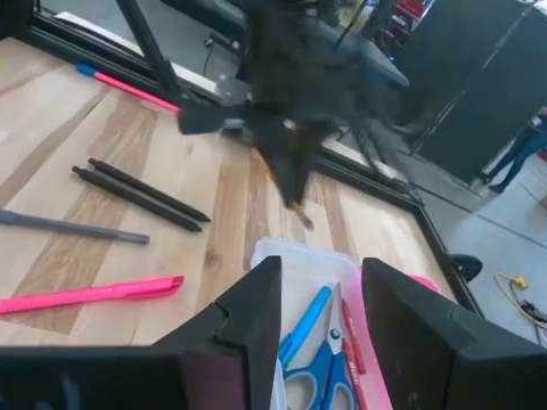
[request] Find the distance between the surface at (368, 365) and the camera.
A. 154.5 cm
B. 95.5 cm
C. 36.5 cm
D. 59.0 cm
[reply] C. 36.5 cm
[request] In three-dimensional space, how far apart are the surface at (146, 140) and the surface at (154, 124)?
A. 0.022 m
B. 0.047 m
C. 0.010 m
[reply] B. 0.047 m
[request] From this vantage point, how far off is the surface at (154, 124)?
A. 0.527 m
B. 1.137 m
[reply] A. 0.527 m
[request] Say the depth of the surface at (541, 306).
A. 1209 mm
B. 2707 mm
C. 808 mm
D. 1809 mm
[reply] B. 2707 mm
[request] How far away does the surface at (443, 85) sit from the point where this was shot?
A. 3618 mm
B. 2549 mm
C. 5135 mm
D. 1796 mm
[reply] A. 3618 mm
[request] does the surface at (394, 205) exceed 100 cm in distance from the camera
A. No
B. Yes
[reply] A. No
